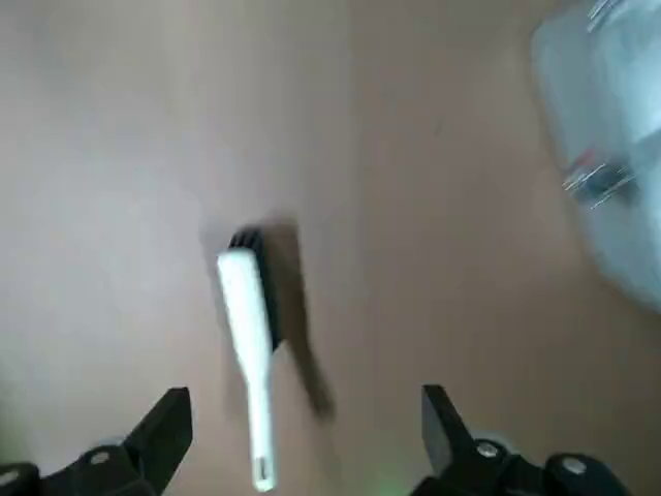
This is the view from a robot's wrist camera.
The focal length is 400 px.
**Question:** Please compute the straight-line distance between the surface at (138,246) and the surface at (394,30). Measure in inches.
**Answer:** Approximately 13.9 inches

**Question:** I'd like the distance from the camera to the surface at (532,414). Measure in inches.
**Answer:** Approximately 19.2 inches

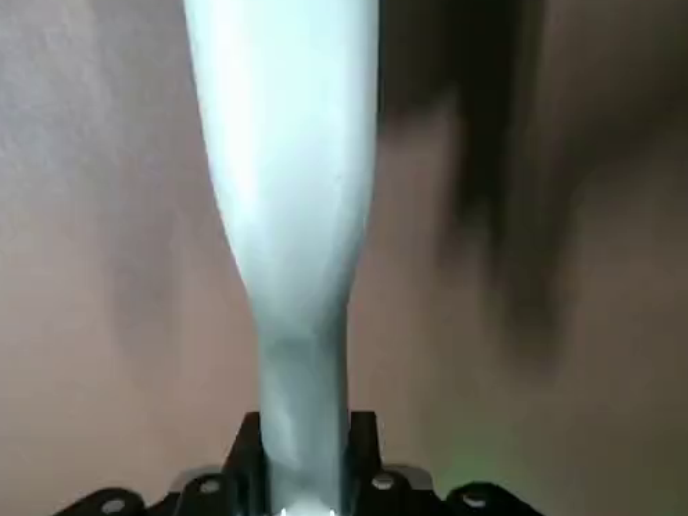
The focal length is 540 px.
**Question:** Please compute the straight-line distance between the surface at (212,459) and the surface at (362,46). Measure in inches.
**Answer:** Approximately 10.5 inches

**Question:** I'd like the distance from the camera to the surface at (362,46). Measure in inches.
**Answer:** Approximately 3.9 inches

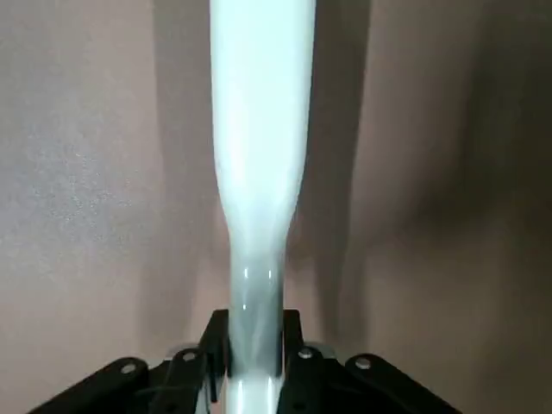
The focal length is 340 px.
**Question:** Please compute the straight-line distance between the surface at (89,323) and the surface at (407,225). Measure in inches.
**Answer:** Approximately 8.2 inches

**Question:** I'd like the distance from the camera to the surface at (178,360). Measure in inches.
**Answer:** Approximately 4.2 inches

